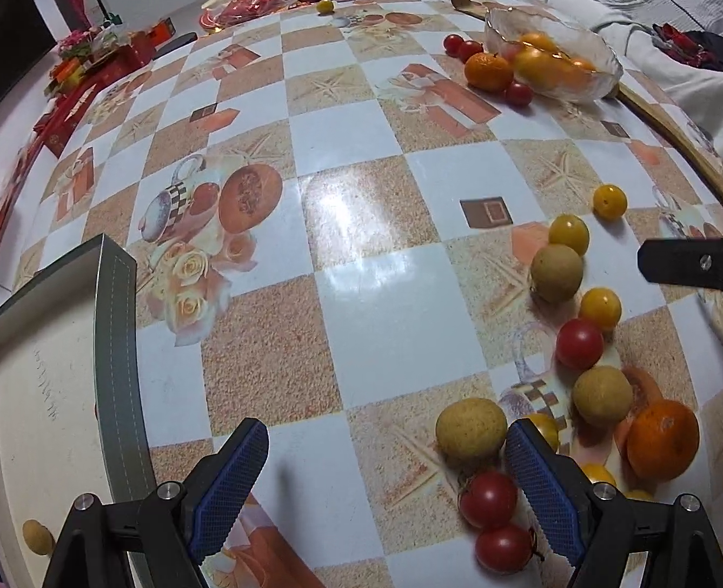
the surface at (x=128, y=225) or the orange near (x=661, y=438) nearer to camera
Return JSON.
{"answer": "orange near (x=661, y=438)"}

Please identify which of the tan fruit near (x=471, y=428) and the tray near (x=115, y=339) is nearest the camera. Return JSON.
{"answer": "tan fruit"}

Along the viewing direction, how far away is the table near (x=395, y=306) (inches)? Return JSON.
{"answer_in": 5.9}

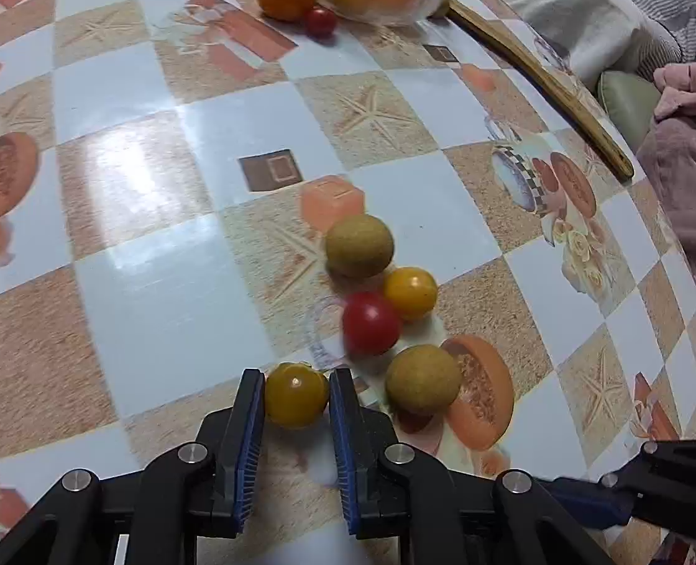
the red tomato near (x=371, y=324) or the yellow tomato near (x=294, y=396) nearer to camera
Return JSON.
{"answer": "yellow tomato"}

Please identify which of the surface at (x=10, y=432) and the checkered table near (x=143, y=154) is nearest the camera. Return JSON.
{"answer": "surface at (x=10, y=432)"}

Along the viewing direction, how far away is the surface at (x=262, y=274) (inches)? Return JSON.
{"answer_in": 5.8}

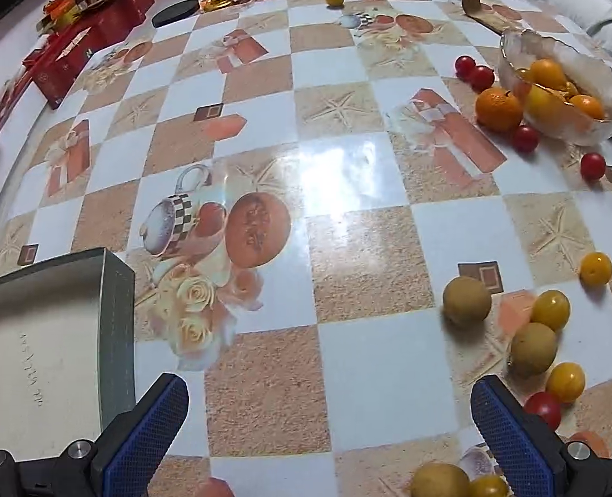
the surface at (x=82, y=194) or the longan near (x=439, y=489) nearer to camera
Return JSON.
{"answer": "longan near (x=439, y=489)"}

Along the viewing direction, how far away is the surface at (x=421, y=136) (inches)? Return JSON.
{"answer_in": 8.9}

